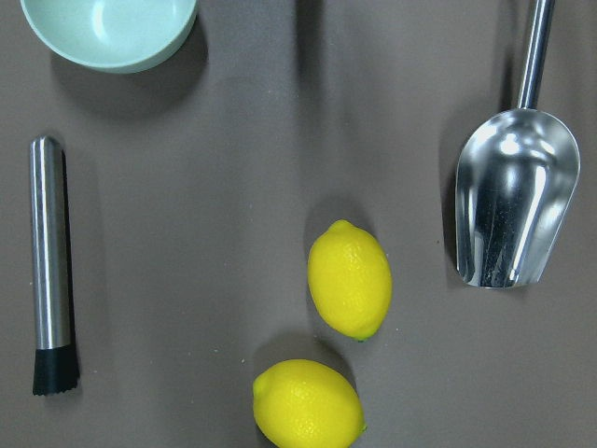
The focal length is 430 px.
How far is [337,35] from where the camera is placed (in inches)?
15.05

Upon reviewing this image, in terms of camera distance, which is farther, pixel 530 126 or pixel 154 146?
pixel 154 146

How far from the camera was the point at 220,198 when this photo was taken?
37.2 cm

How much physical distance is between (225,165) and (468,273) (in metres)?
0.23

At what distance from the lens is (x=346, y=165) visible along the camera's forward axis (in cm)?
37.6

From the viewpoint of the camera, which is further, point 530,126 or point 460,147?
point 460,147

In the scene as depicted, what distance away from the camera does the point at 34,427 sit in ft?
1.17

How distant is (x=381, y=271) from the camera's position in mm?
316

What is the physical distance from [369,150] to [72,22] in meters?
0.27

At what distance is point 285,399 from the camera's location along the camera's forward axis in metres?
0.31

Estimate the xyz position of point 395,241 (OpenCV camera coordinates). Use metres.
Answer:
(0.083, 0.016, 0.374)

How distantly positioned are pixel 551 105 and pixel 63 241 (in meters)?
0.44

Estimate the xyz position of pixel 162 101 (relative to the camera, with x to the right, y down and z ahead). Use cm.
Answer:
(-11.9, -10.5, 37.5)

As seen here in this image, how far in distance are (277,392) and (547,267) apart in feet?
0.84

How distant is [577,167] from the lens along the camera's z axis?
34.4 centimetres

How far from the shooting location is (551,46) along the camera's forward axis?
388mm

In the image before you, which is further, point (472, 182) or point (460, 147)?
point (460, 147)

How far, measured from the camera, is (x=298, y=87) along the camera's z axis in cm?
37.9

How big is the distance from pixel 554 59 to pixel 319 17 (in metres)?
0.21

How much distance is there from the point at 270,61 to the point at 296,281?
19.4 centimetres

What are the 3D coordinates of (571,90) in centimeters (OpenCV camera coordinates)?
(24.4, -11.9, 38.6)
